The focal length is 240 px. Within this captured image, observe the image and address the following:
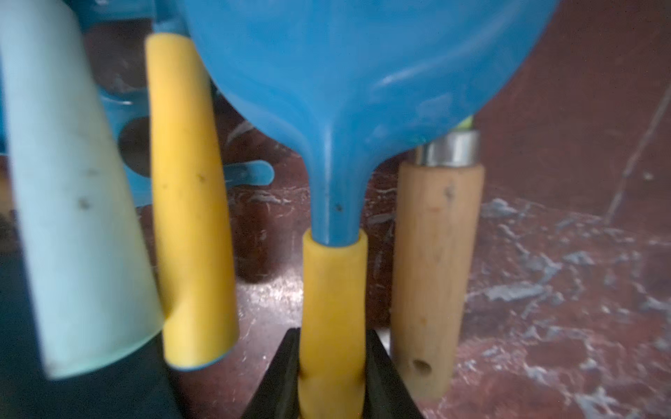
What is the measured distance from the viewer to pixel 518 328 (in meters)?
0.095

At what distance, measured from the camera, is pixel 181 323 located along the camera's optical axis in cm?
7.8

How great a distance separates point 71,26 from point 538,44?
150 mm

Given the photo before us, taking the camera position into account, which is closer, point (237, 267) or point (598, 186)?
point (598, 186)

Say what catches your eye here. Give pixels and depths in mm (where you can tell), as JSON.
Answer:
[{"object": "pale blue handle", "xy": [73, 203], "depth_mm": 63}, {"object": "wooden handle", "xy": [435, 261], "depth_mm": 69}, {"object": "rake", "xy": [333, 173]}]

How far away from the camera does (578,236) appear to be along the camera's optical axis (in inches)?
3.34

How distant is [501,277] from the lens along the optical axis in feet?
0.303

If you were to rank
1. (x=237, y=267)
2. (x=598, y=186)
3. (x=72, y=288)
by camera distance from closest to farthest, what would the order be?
1. (x=72, y=288)
2. (x=598, y=186)
3. (x=237, y=267)

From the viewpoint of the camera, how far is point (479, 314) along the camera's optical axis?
0.318 ft

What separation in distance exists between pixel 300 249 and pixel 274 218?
1.8 centimetres

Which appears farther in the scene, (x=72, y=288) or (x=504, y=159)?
(x=504, y=159)

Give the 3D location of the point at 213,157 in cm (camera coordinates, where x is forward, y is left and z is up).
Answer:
(7.9, 3.9, 1.5)

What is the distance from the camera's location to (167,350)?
0.080m

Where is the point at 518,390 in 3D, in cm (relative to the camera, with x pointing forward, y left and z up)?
(10.0, -8.1, -7.3)

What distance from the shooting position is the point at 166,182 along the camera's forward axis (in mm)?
74

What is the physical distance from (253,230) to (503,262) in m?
0.104

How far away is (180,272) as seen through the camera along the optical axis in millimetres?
77

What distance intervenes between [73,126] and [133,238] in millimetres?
34
